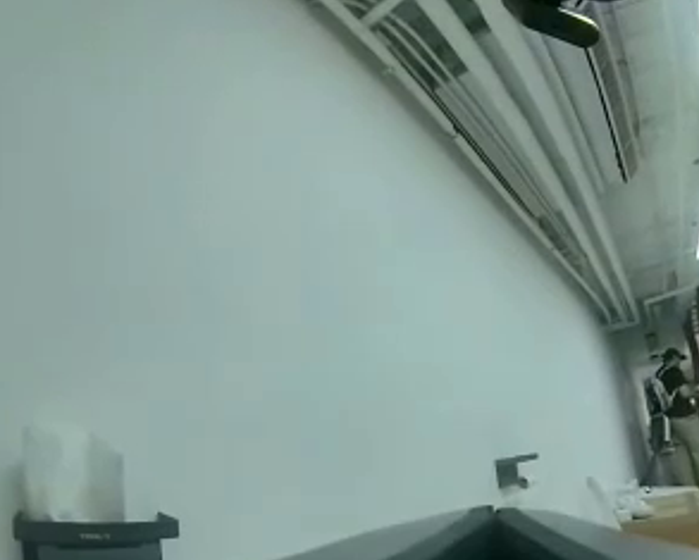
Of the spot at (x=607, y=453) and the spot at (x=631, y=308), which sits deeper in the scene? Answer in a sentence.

When the spot at (x=607, y=453) and the spot at (x=631, y=308) are compared by camera distance, the farther is the spot at (x=631, y=308).

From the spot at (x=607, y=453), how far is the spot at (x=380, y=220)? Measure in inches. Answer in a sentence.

Measured point to point, the spot at (x=607, y=453) and the spot at (x=380, y=220) are 104.2 inches apart.

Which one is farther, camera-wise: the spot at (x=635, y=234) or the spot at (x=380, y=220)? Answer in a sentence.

Looking at the spot at (x=635, y=234) and the spot at (x=380, y=220), the one further back is the spot at (x=635, y=234).

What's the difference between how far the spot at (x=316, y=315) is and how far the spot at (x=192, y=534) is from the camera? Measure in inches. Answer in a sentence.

With the spot at (x=192, y=534) set to zero depth, the spot at (x=316, y=315) sits at 13.6 inches.

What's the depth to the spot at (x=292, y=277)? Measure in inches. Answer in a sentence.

Measured from the camera, the spot at (x=292, y=277) is 31.9 inches away.

